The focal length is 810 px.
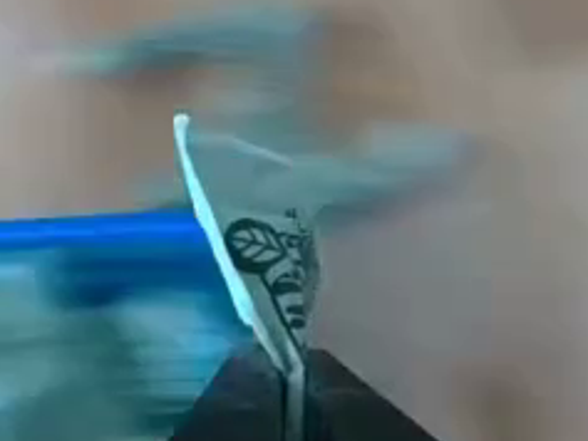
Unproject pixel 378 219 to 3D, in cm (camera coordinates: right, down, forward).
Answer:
(2.5, 0.0, 24.6)

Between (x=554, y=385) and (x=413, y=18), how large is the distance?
0.118 meters

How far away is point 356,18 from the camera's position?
0.855ft

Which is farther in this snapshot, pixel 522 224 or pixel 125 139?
pixel 125 139

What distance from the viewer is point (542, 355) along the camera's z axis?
9.10 inches

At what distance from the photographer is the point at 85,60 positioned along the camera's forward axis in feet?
0.899

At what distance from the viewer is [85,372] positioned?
222 mm

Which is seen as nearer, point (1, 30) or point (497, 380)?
point (497, 380)

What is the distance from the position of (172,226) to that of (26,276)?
0.050 m

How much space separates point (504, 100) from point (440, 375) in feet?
0.275

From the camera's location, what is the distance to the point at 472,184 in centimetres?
24.4

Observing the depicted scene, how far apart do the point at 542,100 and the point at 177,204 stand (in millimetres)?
115

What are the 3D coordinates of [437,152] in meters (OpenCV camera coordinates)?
(0.042, -0.020, 0.248)

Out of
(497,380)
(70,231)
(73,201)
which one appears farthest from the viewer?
(73,201)

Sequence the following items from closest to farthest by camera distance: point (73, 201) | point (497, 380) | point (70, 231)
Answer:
1. point (70, 231)
2. point (497, 380)
3. point (73, 201)

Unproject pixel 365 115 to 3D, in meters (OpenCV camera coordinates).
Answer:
(0.022, -0.032, 0.254)

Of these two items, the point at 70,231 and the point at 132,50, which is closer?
the point at 70,231

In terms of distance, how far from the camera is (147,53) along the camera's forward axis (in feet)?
0.885

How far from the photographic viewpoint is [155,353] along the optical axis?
21.8 cm

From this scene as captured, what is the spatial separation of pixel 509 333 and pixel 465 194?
0.139 ft

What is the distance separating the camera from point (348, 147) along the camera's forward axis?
0.828ft

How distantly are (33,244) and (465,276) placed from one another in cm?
12.3

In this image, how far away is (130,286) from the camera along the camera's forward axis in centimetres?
22.0
